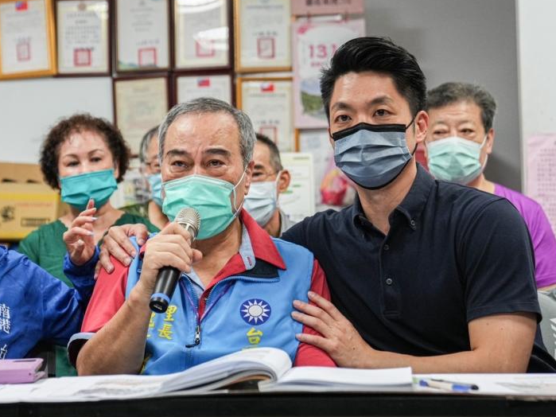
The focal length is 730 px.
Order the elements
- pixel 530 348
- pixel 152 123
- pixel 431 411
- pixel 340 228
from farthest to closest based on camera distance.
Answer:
1. pixel 152 123
2. pixel 340 228
3. pixel 530 348
4. pixel 431 411

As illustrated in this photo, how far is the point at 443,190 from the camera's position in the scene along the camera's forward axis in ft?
5.97

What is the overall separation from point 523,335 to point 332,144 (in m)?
0.64

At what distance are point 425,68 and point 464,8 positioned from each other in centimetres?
44

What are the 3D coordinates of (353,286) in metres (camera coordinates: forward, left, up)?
(1.77, -0.18, -0.19)

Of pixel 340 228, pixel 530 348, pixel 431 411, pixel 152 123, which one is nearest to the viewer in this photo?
pixel 431 411

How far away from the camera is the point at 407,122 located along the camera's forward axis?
1835 mm

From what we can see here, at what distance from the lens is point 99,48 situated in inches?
172

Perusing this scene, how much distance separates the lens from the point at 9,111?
4.42 meters

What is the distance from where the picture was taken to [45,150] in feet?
9.35

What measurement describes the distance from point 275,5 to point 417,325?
3.01 m

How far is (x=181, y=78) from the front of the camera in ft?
14.3

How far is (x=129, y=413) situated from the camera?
3.38 feet

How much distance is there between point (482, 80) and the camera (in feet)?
14.5

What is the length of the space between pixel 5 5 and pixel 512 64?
3100 mm

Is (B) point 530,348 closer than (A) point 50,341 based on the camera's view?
Yes

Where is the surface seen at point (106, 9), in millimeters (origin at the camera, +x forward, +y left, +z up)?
(4390, 1038, 1210)

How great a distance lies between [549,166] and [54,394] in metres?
2.76

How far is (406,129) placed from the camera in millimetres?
1813

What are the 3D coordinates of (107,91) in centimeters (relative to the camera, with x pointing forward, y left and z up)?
(440, 103, 71)

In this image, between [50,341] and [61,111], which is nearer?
[50,341]

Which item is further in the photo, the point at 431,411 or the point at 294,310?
the point at 294,310

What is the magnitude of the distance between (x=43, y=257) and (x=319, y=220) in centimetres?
115
